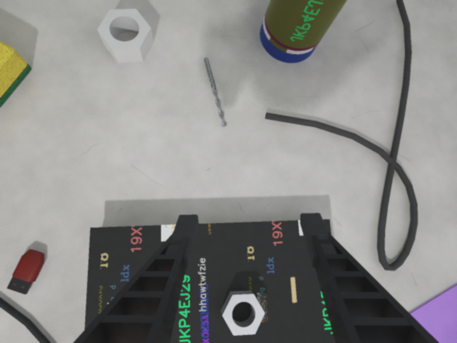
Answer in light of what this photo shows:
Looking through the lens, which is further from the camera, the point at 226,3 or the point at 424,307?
the point at 226,3

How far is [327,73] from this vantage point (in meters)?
0.29

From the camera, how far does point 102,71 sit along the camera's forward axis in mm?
265

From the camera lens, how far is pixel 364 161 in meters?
0.28

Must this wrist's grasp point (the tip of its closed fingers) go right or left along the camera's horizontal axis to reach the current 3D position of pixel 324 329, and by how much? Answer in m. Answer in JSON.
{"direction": "right", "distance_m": 0.061}

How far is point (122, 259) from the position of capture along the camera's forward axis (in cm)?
21.5

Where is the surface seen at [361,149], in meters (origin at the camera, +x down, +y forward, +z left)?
(-0.021, 0.279, -0.125)

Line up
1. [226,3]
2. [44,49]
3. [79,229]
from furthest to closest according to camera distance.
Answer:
[226,3]
[44,49]
[79,229]

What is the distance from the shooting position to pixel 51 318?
0.22 metres

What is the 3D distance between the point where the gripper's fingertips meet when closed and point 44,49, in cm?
24.3

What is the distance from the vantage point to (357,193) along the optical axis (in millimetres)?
269

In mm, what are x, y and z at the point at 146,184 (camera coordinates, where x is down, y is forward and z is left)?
(11, 248, 69)

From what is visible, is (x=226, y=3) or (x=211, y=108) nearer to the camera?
(x=211, y=108)

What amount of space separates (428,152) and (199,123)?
22.1cm

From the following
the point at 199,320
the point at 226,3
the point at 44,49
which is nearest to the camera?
the point at 199,320

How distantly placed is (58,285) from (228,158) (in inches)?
6.50

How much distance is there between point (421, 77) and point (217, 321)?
303mm

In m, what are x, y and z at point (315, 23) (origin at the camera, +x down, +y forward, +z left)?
(-0.117, 0.236, -0.069)

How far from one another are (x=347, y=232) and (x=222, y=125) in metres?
0.14

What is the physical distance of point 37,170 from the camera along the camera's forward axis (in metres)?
0.24

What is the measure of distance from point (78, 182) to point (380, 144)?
0.27m

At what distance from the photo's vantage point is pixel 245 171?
0.856 ft

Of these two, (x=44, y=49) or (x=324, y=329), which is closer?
(x=324, y=329)

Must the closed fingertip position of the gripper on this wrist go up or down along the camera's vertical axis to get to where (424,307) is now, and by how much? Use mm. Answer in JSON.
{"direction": "down", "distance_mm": 90}

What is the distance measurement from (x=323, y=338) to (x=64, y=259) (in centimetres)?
20.5

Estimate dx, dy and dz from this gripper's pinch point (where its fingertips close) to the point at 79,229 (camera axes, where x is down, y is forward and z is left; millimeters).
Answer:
(21, 77, 129)

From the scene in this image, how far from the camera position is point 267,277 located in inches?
8.84
